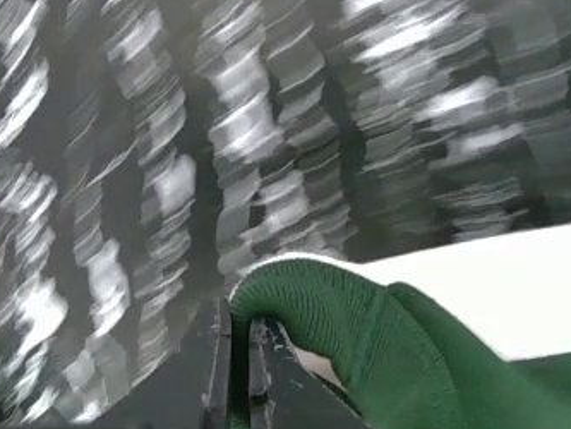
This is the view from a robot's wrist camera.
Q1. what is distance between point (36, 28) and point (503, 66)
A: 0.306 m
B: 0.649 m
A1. A

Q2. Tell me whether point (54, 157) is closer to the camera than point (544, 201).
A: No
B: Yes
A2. A

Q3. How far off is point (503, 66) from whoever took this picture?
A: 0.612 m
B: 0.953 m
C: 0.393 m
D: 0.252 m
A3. C

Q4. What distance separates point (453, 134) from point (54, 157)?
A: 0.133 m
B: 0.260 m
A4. B

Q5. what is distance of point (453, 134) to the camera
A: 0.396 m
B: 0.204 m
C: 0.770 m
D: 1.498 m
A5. A

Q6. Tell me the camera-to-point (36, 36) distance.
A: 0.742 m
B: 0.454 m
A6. B

